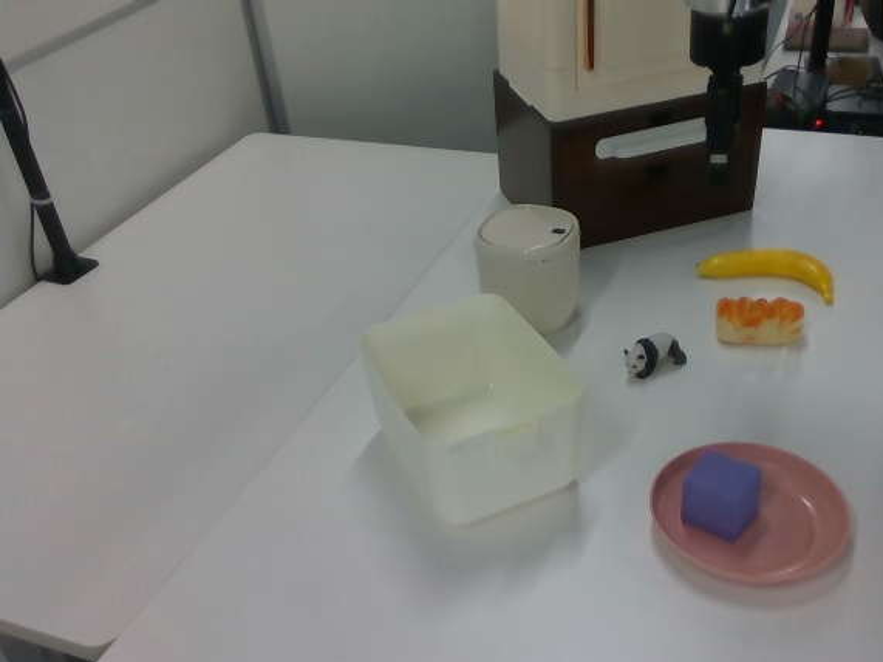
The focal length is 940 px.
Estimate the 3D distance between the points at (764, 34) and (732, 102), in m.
0.081
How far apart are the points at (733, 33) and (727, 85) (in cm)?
5.2
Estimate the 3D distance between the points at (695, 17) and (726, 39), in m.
0.043
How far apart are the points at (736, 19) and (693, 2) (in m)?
0.050
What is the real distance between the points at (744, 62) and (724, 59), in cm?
2.1
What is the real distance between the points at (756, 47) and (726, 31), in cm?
3.5
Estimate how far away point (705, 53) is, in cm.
93.0
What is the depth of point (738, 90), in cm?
95.5
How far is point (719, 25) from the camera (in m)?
0.909
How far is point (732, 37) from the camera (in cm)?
91.2
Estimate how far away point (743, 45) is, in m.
0.916
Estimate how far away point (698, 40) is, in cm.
93.2
